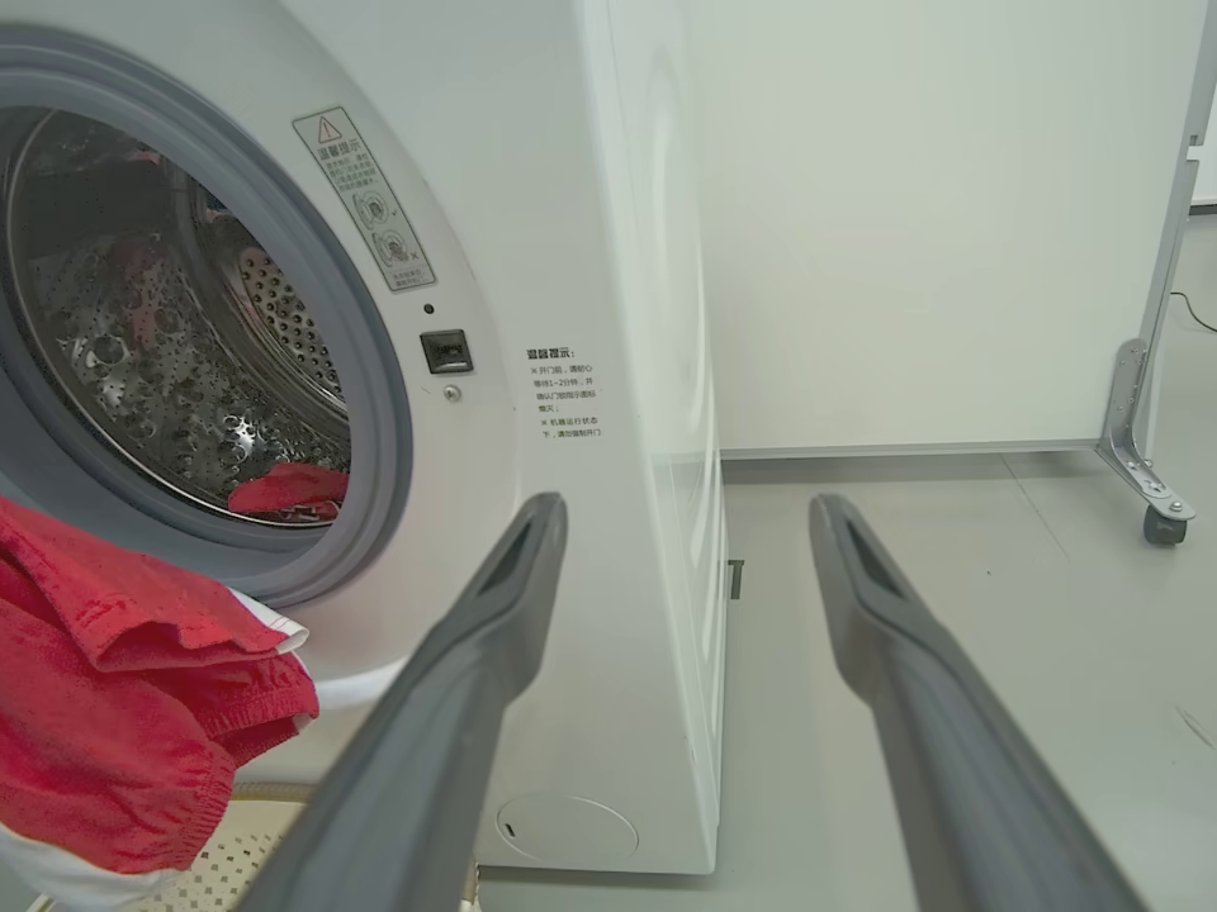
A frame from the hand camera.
**Question:** Suppose both were swapped for identical balls at the same spots. Which ball would appear larger, the warning sticker near column 328, row 134 or the caster near column 1163, row 530?
**Answer:** the warning sticker

**Question:** Should a person facing the camera turn left to look at the washing machine near column 278, row 238?
**Answer:** no

**Question:** Sweeping your gaze from the left side of the picture, which of the warning sticker near column 328, row 134 or the caster near column 1163, row 530 would you notice earlier?
**Answer:** the warning sticker

**Question:** If the rule is 'grab the caster near column 1163, row 530 unless it is farther from the camera than the printed notice near column 559, row 375', should the caster near column 1163, row 530 be grabbed?
**Answer:** no

**Question:** Sweeping your gaze up the frame from its lower edge, which would you notice first, the warning sticker near column 328, row 134 or the printed notice near column 559, row 375?
**Answer:** the printed notice

**Question:** Suppose I rotate this shot 90° counterclockwise to make it portrait. Will the caster near column 1163, row 530 sit lower or higher in the frame than the warning sticker near column 328, row 134?
**Answer:** higher

